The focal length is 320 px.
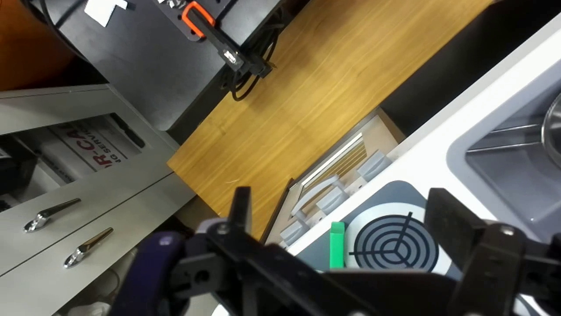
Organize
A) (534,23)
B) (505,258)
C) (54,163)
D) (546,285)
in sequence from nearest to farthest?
(505,258), (546,285), (534,23), (54,163)

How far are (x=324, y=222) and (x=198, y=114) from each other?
0.98 metres

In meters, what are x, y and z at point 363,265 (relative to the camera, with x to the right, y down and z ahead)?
(0.097, 0.123, 0.376)

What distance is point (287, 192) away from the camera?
32.66 inches

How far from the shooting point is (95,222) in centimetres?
80.6

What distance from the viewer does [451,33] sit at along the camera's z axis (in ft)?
2.49

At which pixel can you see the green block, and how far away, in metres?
(337, 248), 0.347 metres

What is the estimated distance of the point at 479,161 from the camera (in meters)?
0.37

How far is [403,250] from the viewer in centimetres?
36.0

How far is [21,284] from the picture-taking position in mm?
605

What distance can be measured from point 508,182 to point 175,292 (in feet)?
1.35

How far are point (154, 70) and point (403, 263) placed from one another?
1.351 feet

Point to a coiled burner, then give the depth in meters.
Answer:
(394, 244), 0.360 meters

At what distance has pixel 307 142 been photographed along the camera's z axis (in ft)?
2.91

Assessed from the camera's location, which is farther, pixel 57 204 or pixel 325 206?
pixel 57 204

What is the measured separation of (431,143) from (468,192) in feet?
0.21

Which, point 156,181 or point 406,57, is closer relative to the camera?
point 406,57

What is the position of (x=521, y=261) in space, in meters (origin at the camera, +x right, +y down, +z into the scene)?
(0.068, 0.029, 0.091)

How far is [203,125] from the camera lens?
3.041ft
